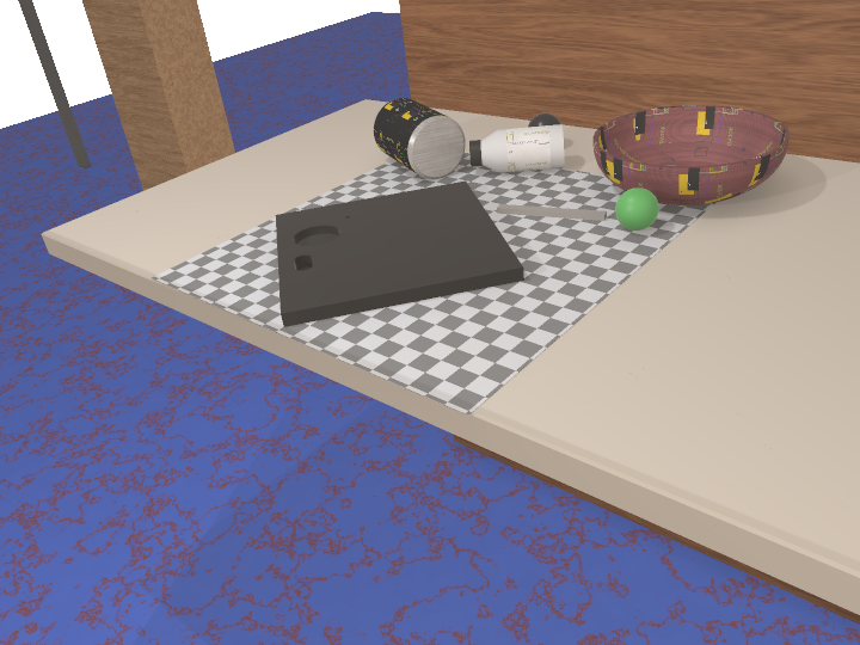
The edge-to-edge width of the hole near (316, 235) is 4.8 cm.
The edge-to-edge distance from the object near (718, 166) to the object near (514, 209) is 3.1 cm.
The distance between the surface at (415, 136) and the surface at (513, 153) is 11.2 cm.
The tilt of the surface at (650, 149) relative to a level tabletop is 42 deg.
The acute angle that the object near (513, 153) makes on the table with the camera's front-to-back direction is 82 deg.
